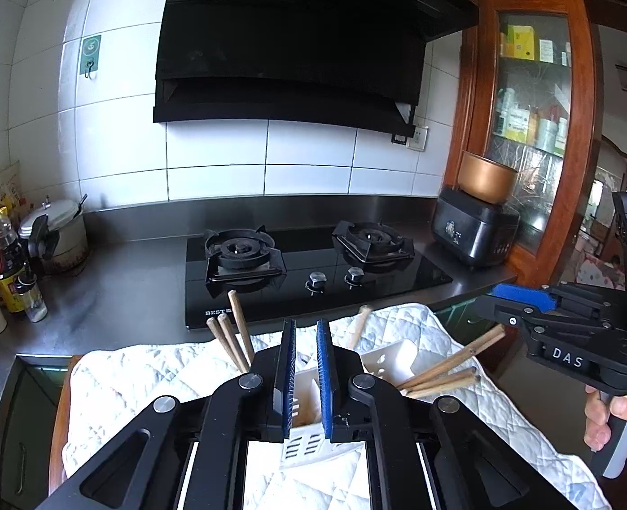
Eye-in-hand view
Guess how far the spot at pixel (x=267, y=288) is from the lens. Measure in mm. Approx. 656 millimeters
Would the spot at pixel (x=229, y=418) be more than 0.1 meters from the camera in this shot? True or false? False
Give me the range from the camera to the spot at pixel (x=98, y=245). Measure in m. Approx. 0.725 meters
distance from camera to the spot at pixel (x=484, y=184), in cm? Approx. 77.6 centimeters
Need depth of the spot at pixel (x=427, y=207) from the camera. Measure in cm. Approx. 119.9 centimeters
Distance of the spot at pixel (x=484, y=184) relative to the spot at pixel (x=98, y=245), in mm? Approx. 1310 millimeters
